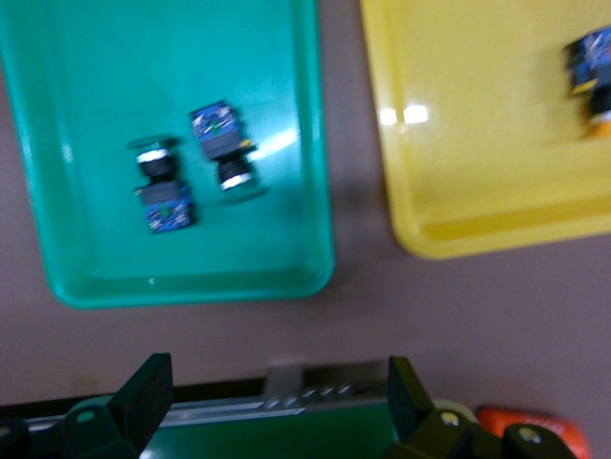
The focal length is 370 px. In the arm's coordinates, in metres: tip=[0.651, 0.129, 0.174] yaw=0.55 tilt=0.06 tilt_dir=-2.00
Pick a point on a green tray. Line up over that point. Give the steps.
Green tray: at (107, 74)
Spot straight below the gripper: (302, 270)
Offset right in the picture ≈ -0.166 m
Offset up in the picture ≈ 0.172 m
Picture right, in the arm's axes = (cos(yaw), sin(yaw)) = (cos(0.55), sin(0.55)) = (0.853, 0.523)
Picture up, in the arm's axes = (-sin(yaw), cos(yaw)) = (-0.523, 0.853)
Move = offset right * picture right + offset up * picture up = -0.166 * (0.853, 0.523) + 0.172 * (-0.523, 0.853) = (-0.232, 0.060) m
Goal = tip + move = (0.651, 0.129) + (-0.232, 0.060) = (0.419, 0.189) m
Length of the move = sqrt((-0.232)^2 + 0.060^2) = 0.240 m
Already lined up (within 0.02 m)? 0.240 >= 0.02, so no
